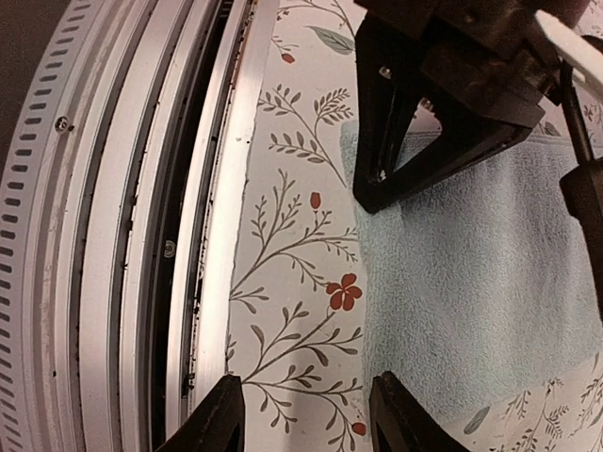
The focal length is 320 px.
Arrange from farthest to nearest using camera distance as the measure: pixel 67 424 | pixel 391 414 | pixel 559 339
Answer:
pixel 559 339 → pixel 67 424 → pixel 391 414

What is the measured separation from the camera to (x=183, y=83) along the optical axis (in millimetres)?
169

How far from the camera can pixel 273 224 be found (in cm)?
16.1

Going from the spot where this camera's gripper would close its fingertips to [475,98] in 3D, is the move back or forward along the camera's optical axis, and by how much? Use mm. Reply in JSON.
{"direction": "back", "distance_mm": 30}

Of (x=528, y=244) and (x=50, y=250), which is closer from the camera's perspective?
(x=50, y=250)

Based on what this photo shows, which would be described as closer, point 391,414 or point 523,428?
point 391,414

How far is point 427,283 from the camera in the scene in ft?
0.533

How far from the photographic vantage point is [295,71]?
172mm

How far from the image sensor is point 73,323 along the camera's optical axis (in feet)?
0.483

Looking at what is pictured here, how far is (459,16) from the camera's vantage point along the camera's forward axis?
0.054 meters

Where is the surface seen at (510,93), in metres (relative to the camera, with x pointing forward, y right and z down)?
(0.065, 0.052, -0.033)

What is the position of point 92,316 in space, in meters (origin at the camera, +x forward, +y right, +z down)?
(0.149, -0.118, 0.052)

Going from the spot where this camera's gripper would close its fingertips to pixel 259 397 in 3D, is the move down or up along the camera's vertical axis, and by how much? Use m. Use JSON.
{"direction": "down", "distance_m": 0.039}

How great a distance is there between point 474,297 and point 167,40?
244mm

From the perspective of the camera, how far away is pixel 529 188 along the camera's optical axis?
0.174 m

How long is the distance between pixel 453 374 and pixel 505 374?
0.135 feet

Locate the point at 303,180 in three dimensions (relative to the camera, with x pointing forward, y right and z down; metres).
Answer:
(0.165, 0.000, -0.022)

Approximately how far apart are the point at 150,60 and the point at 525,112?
7.81 inches

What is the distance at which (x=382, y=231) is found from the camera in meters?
0.164

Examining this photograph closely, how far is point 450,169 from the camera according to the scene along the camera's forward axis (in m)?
0.108

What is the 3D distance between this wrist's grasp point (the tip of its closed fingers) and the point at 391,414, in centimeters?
2.9

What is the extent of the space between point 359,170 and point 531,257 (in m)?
0.132

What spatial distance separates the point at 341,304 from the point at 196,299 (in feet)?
0.249

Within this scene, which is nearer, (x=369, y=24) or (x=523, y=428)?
(x=369, y=24)

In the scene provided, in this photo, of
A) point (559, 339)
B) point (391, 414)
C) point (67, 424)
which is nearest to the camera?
point (391, 414)

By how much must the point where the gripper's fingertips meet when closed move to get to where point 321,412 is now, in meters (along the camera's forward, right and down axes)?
(0.058, 0.009, 0.049)

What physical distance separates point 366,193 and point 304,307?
6.4 cm
